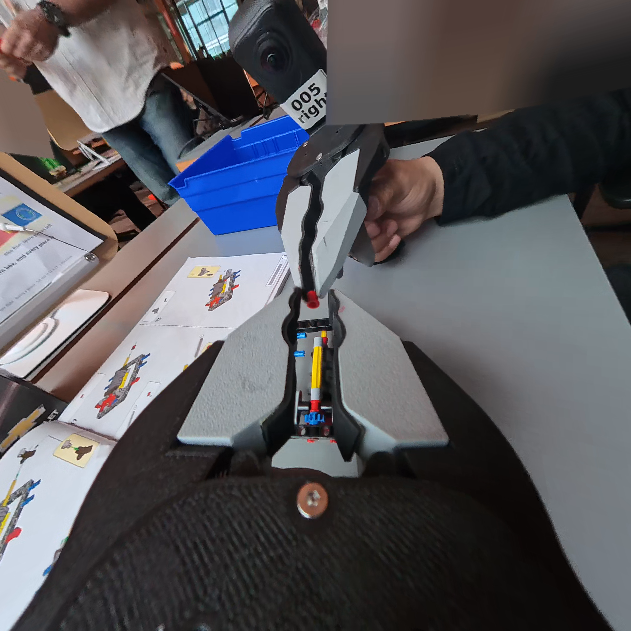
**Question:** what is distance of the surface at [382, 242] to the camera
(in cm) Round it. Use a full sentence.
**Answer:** In this image, the depth of the surface at [382, 242] is roughly 23 cm.

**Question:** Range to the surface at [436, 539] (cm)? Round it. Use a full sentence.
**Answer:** The range from the camera to the surface at [436, 539] is 5 cm.

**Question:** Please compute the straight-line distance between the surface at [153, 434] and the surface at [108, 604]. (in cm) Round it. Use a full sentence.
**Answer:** In the real scene, the surface at [153, 434] and the surface at [108, 604] are separated by 3 cm, point to point.

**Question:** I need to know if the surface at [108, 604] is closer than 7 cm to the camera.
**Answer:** yes

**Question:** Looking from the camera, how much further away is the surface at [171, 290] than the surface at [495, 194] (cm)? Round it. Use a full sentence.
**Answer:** Measured from the camera, the surface at [171, 290] sits behind the surface at [495, 194] by 12 cm.

